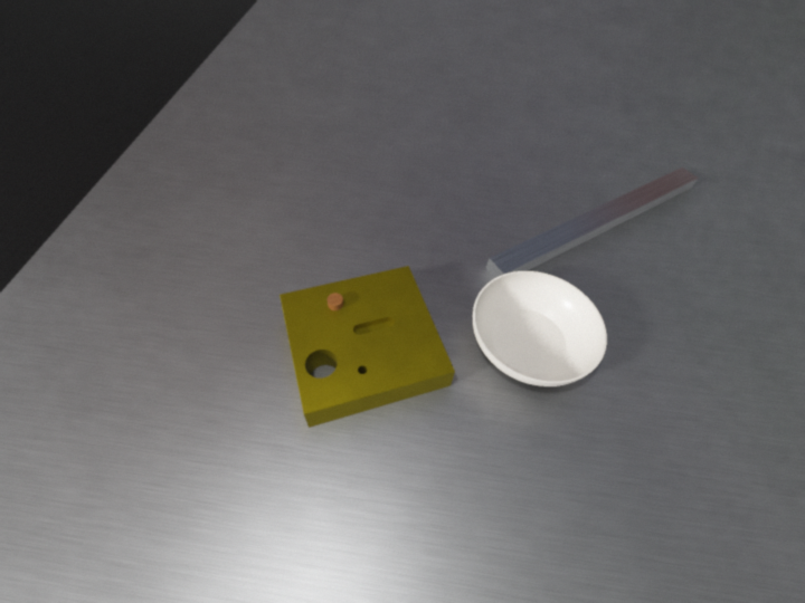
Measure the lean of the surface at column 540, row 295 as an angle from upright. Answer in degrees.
43
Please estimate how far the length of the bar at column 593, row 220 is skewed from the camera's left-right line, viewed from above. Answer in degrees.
32
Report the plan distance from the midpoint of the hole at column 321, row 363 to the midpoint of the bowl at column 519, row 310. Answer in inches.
6
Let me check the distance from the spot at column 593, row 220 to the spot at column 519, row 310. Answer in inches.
5
